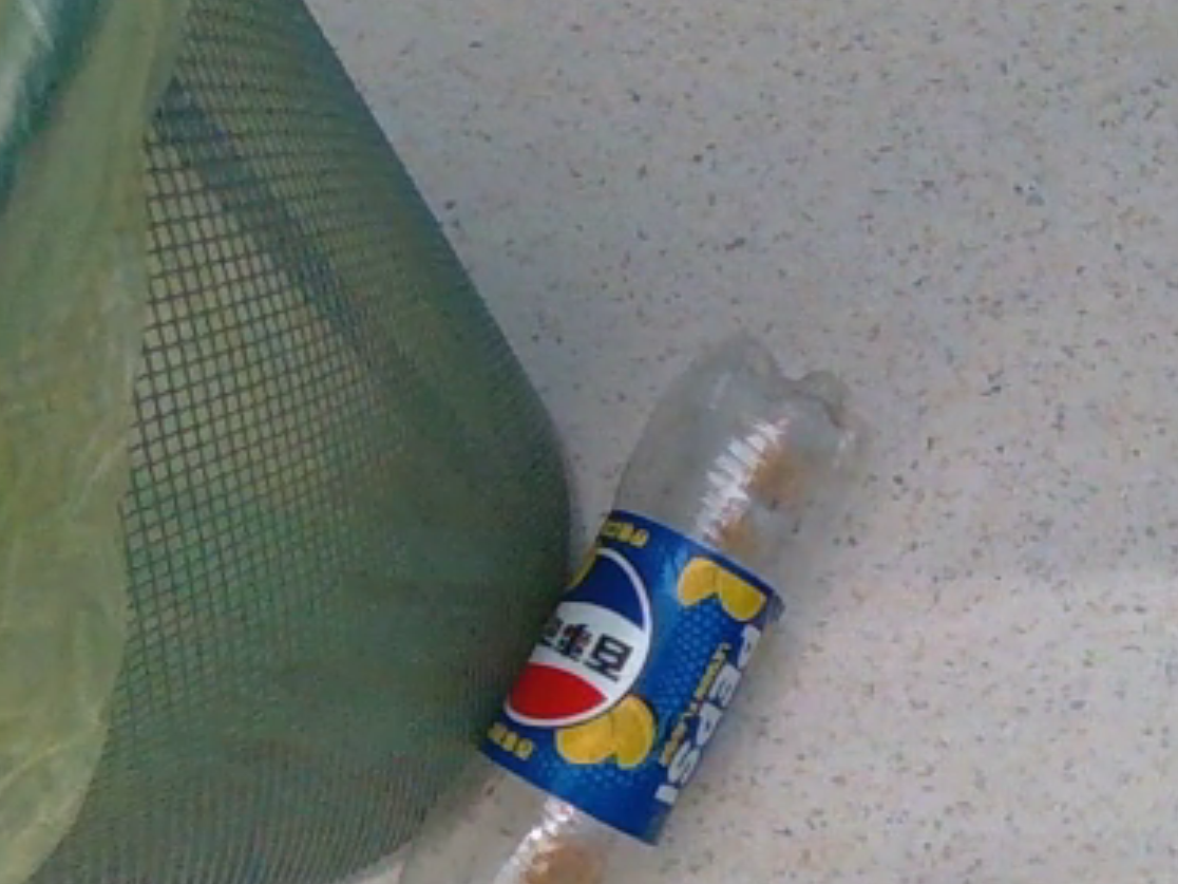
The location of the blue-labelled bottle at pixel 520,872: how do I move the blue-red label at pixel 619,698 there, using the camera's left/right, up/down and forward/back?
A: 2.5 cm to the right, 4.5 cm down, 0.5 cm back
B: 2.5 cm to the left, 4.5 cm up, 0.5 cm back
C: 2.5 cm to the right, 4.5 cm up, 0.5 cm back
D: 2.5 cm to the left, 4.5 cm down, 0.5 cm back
D: 2.5 cm to the left, 4.5 cm down, 0.5 cm back
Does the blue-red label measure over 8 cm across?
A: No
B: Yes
A: No
